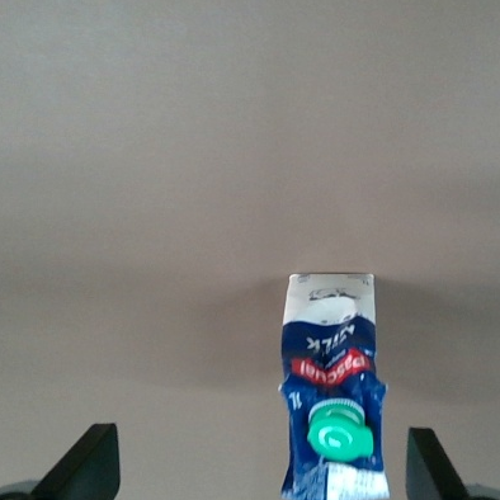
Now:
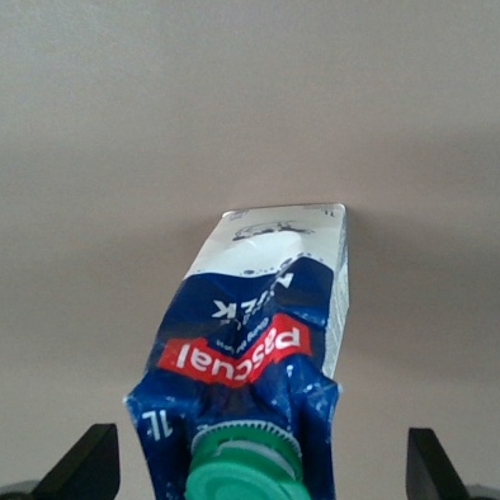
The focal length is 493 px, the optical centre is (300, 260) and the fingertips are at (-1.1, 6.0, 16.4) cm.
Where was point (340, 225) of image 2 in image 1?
[373, 290]
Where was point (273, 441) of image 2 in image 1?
[353, 411]
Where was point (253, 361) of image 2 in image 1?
[337, 372]
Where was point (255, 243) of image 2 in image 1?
[325, 303]
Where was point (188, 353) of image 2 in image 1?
[304, 366]
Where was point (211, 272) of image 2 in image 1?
[301, 320]
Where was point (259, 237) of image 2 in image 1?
[327, 300]
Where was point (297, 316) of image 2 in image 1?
[361, 350]
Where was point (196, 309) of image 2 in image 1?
[298, 342]
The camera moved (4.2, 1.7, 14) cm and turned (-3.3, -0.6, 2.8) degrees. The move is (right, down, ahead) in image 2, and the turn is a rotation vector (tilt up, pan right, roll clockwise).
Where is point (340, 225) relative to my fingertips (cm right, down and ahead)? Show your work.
In image 1: (373, 290)
Lens distortion: small
Without the rotation = (373, 290) rotated by (3.3, 0.6, -2.8) degrees = (379, 258)
Disparity in x = 379 - 340 = 39 px
Pixels from centre = 379 - 300 = 79 px
Depth = (focal length * move right - pixels from centre * move ahead) / disparity = (493 * 4.2 - 79 * 14) / 39 = (2070.6 - 1106) / 39 = 964.6 / 39 = 24.7 cm
Right of the camera = (x - centre x) * depth / focal length = (340 - 300) * 24.7 / 493 = 2.0 cm
Down from the camera = (y - centre y) * depth / focal length = (225 - 260) * 24.7 / 493 = -1.8 cm
Offset = (right, down, depth) - fingertips = (2.0, -1.8, 24.7) - (-1.1, 6.0, 16.4) = (3.1, -7.8, 8.3) cm
If I closed now, would that point be between the fingertips? no
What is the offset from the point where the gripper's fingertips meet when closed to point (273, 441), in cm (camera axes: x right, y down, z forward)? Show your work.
In image 1: (353, 411)
Lens distortion: small
Without the rotation = (353, 411) rotated by (3.3, 0.6, -2.8) degrees = (364, 378)
Disparity in x = 364 - 273 = 91 px
Pixels from centre = 364 - 300 = 64 px
Depth = (focal length * move right - pixels from centre * move ahead) / disparity = (493 * 4.2 - 64 * 14) / 91 = (2070.6 - 896) / 91 = 1174.6 / 91 = 12.9 cm
Right of the camera = (x - centre x) * depth / focal length = (273 - 300) * 12.9 / 493 = -0.7 cm
Down from the camera = (y - centre y) * depth / focal length = (441 - 260) * 12.9 / 493 = 4.7 cm
Offset = (right, down, depth) - fingertips = (-0.7, 4.7, 12.9) - (-1.1, 6.0, 16.4) = (0.4, -1.3, -3.5) cm
If I closed now, would that point be between the fingertips? maybe
